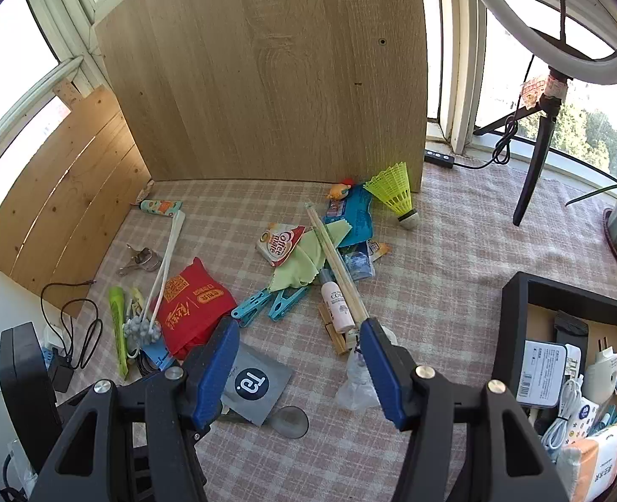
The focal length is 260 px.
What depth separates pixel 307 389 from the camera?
24.4 cm

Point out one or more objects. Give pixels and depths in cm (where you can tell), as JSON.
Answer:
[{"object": "grey sachet", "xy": [255, 381], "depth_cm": 25.5}, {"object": "crumpled clear wrapper", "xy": [355, 383]}]

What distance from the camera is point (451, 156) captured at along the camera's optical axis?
0.350 meters

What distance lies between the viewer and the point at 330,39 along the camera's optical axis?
22.3 cm

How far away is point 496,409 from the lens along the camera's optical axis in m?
0.051

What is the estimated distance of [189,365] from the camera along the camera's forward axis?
0.078 meters

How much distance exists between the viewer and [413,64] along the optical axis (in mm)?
216

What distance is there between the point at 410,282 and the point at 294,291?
0.136 meters

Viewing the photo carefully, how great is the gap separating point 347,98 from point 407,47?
0.331 feet

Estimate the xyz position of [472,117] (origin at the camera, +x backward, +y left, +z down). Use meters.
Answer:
(-0.317, -0.265, -0.214)

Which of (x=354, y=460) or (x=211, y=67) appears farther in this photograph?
(x=211, y=67)

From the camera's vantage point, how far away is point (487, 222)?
0.971ft

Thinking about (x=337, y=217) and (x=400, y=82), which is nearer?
(x=400, y=82)

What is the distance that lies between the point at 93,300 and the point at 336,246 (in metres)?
0.465

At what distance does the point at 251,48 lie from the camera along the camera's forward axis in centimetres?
25.2

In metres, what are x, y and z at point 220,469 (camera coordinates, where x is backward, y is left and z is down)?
(-0.204, 0.097, 0.249)

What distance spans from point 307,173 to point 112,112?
480mm

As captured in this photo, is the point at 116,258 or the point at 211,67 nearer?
the point at 211,67
